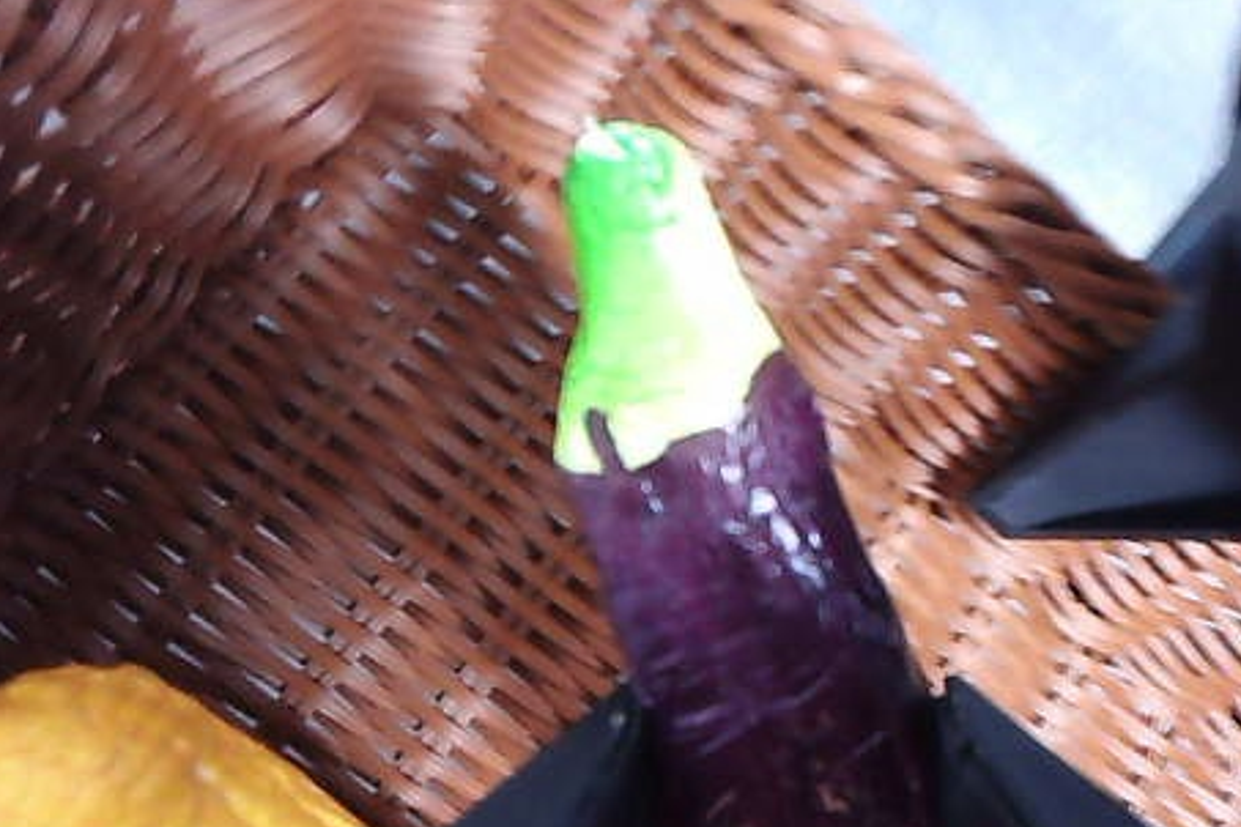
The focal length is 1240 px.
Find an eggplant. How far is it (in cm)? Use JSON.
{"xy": [776, 680], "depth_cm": 11.6}
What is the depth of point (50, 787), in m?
0.17
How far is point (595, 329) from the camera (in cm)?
11.8
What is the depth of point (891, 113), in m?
0.20
